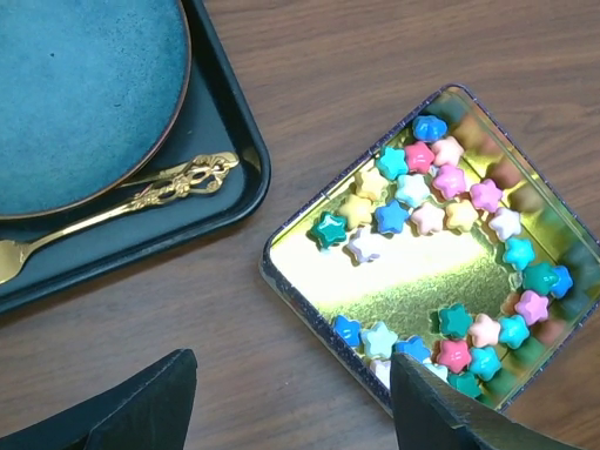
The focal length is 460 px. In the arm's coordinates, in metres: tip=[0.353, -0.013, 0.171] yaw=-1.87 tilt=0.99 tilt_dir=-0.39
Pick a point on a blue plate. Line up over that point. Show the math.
Blue plate: pixel (51, 94)
Spot straight below the gripper: (269, 355)
Error right in the image: about -0.141 m
Error up in the image: about 0.164 m
Image right, in the arm's axes = (cos(yaw), sin(yaw)) = (cos(-1.87), sin(-1.87)) = (-0.295, -0.956)
Image up, in the arm's axes = (-sin(yaw), cos(yaw)) = (0.956, -0.295)
Move = error right * image right + error up * image up = -0.141 * (-0.295, -0.956) + 0.164 * (0.956, -0.295) = (0.198, 0.086) m
Goal = tip + move = (0.353, -0.013) + (0.198, 0.086) = (0.551, 0.073) m
Distance to move = sqrt(0.198^2 + 0.086^2) = 0.216 m
Lined up to begin with (within 0.02 m)? 0.216 >= 0.02, so no
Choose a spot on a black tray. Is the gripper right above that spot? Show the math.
Black tray: pixel (229, 178)
Spot straight below the gripper: (269, 355)
Error right in the image: about -0.029 m
Error up in the image: about 0.119 m
Image right, in the arm's axes = (cos(yaw), sin(yaw)) = (cos(-1.87), sin(-1.87)) = (-0.295, -0.956)
Image up, in the arm's axes = (-sin(yaw), cos(yaw)) = (0.956, -0.295)
Move = error right * image right + error up * image up = -0.029 * (-0.295, -0.956) + 0.119 * (0.956, -0.295) = (0.122, -0.007) m
Goal = tip + move = (0.353, -0.013) + (0.122, -0.007) = (0.475, -0.020) m
Distance to move = sqrt(0.122^2 + (-0.007)^2) = 0.122 m
Lined up (within 0.02 m)? 0.122 >= 0.02, so no
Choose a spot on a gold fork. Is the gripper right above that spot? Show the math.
Gold fork: pixel (7, 257)
Spot straight below the gripper: (269, 355)
Error right in the image: about -0.162 m
Error up in the image: about 0.059 m
Image right, in the arm's axes = (cos(yaw), sin(yaw)) = (cos(-1.87), sin(-1.87)) = (-0.295, -0.956)
Image up, in the arm's axes = (-sin(yaw), cos(yaw)) = (0.956, -0.295)
Move = error right * image right + error up * image up = -0.162 * (-0.295, -0.956) + 0.059 * (0.956, -0.295) = (0.104, 0.137) m
Goal = tip + move = (0.353, -0.013) + (0.104, 0.137) = (0.457, 0.124) m
Distance to move = sqrt(0.104^2 + 0.137^2) = 0.172 m
Lined up (within 0.02 m)? 0.172 >= 0.02, so no
